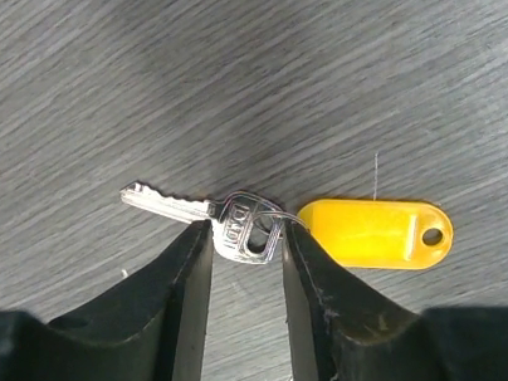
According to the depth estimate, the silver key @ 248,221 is 15.7cm from the camera.
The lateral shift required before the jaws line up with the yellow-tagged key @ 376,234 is 4.0cm right.
